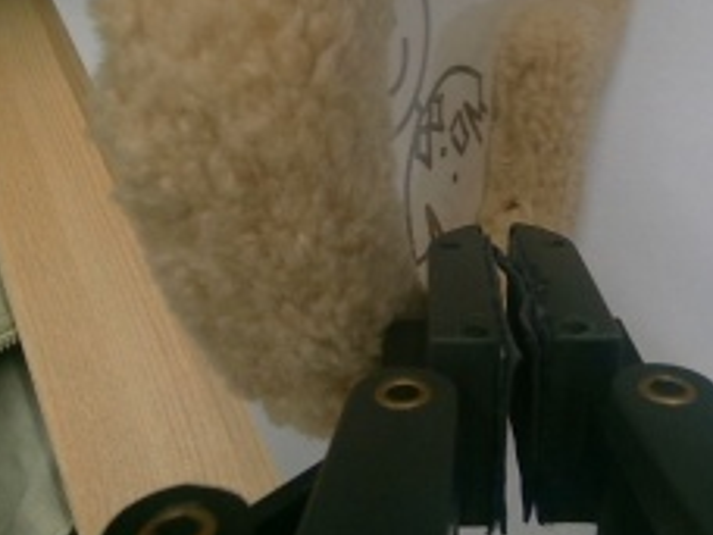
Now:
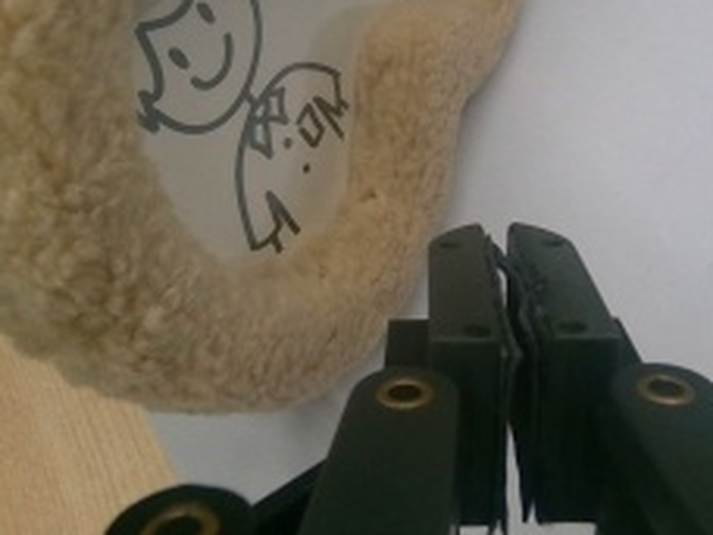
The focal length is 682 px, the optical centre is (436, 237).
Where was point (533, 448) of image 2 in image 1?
on the gripper
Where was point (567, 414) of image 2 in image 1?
on the gripper
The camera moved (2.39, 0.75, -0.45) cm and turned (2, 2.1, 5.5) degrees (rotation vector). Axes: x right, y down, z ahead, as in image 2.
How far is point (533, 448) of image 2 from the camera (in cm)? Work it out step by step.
Same point in image 1: it moves with the camera, so can't triangulate
Depth ≈ 8.2 cm
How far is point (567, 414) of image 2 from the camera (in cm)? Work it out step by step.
Same point in image 1: it moves with the camera, so can't triangulate
Depth ≈ 7.8 cm
